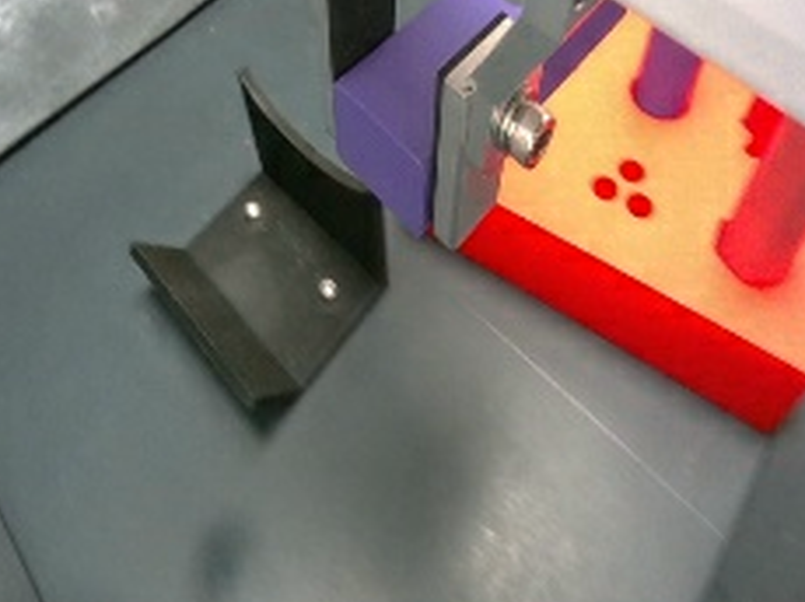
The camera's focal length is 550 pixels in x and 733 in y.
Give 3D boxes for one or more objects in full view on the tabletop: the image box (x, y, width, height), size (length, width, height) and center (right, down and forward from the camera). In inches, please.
- black metal bracket: [133, 74, 252, 350]; [4.5, 4.2, 2.3]; [-3.4, -1.0, 12.9] in

